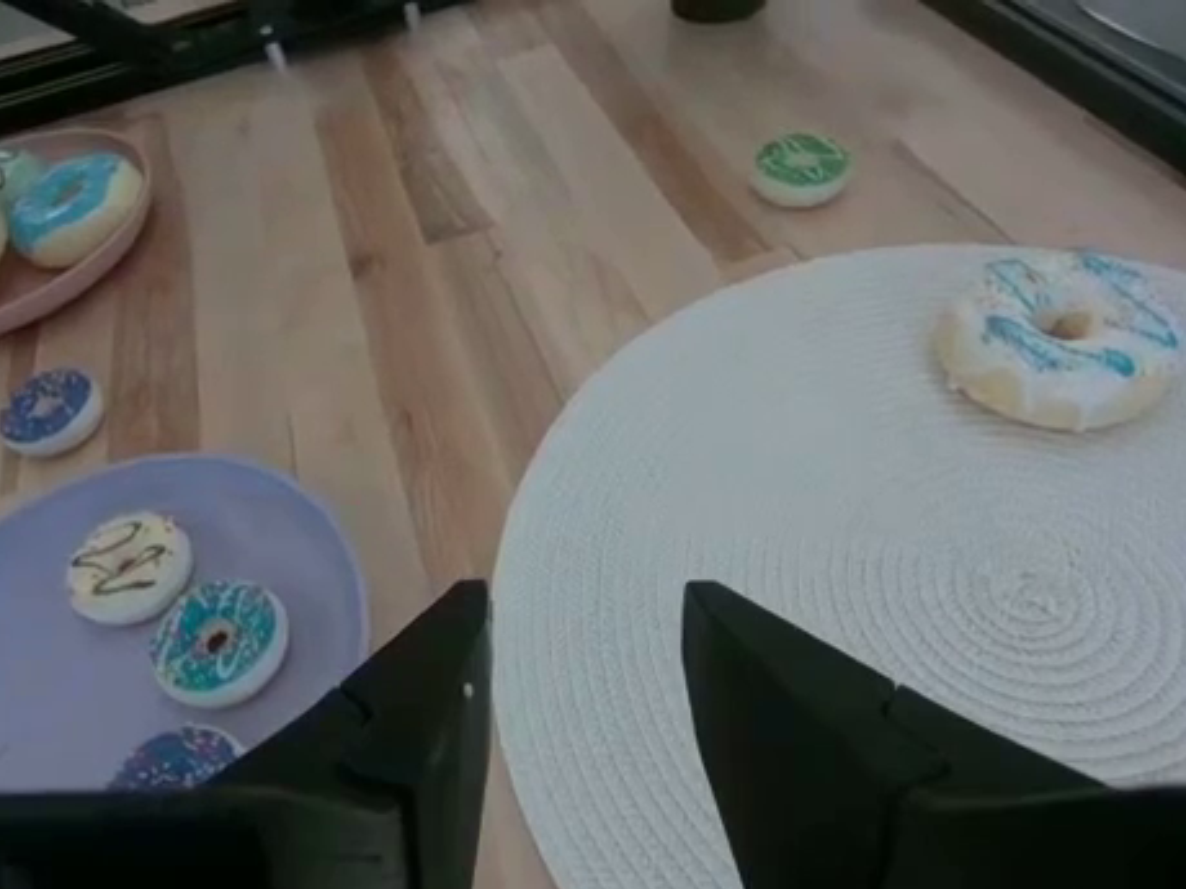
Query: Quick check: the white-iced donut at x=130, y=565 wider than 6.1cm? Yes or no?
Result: No
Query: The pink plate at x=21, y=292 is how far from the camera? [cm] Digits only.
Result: 48.0
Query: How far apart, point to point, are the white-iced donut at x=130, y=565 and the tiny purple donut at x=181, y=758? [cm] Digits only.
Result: 8.6
